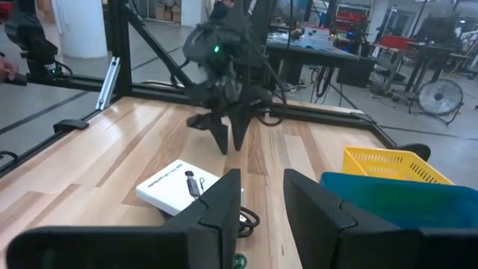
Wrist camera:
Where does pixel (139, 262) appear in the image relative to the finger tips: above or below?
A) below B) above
A
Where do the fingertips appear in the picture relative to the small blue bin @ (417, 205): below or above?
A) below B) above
B
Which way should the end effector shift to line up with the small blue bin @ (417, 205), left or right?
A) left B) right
B
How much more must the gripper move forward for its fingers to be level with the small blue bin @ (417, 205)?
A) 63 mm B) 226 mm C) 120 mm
B
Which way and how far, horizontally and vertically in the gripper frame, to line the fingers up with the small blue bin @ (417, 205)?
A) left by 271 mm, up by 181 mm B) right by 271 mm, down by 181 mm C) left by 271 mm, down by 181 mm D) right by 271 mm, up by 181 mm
B
